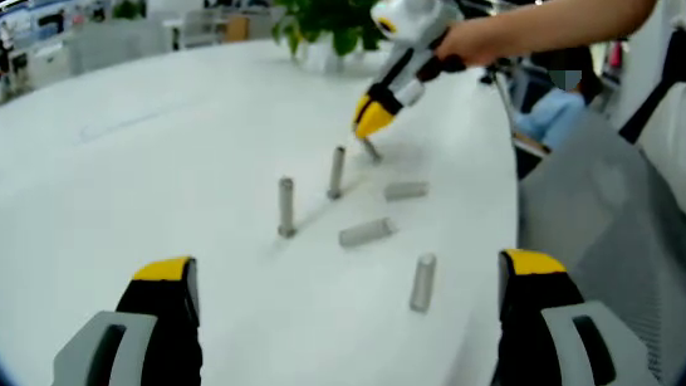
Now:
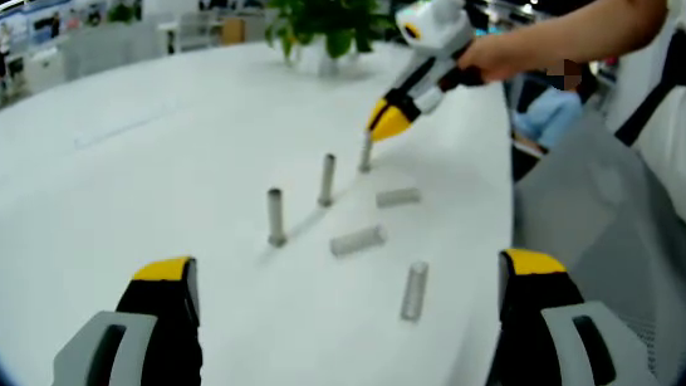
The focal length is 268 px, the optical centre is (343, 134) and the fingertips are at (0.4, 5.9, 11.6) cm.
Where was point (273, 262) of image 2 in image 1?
[281, 254]
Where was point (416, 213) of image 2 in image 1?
[424, 206]
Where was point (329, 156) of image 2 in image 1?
[339, 149]
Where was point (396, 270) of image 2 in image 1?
[404, 263]
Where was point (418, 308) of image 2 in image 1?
[426, 299]
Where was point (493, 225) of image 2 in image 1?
[500, 219]
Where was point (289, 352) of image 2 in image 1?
[296, 345]
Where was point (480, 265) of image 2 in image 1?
[484, 260]
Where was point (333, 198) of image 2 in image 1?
[342, 190]
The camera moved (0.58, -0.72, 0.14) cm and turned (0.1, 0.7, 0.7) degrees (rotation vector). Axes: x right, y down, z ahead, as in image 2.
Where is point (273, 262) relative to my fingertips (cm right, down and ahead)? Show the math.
Same point in image 1: (281, 254)
Lens distortion: too large to triangulate
Estimated depth ≈ 20.2 cm
Right of the camera ≈ -5.9 cm
Down from the camera ≈ 10.7 cm
From the fingertips = (right, down, depth) - fingertips = (-5.9, 10.7, 20.2) - (0.4, 5.9, 11.6) = (-6.3, 4.8, 8.6) cm
Would closing now pinch that exact spot? no
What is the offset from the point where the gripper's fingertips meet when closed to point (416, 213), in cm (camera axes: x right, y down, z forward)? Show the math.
Same point in image 1: (424, 206)
Lens distortion: small
With the camera's turn undone = (424, 206) rotated by (-0.1, -0.7, -0.7) degrees = (421, 205)
Parallax in y = 205 - 213 = -8 px, too small to triangulate
Estimated depth ≈ 28.2 cm
Right of the camera ≈ 8.1 cm
Down from the camera ≈ 8.7 cm
From the fingertips = (right, down, depth) - fingertips = (8.1, 8.7, 28.2) - (0.4, 5.9, 11.6) = (7.7, 2.8, 16.6) cm
Would closing now pinch that exact spot? no
